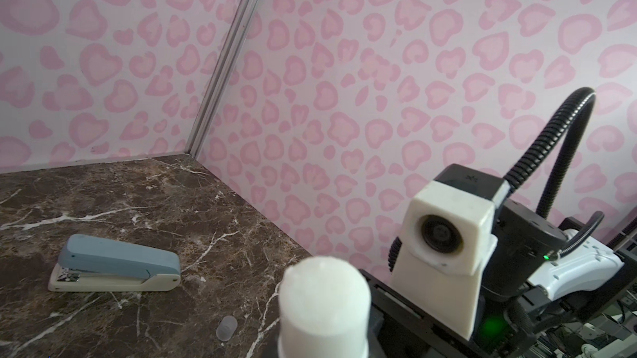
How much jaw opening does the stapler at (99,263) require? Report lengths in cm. ~7.0cm.
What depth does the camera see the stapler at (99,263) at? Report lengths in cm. ~34.7cm.
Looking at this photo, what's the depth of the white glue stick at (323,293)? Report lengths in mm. ~66mm.
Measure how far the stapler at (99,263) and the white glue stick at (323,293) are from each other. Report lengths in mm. ~411mm.
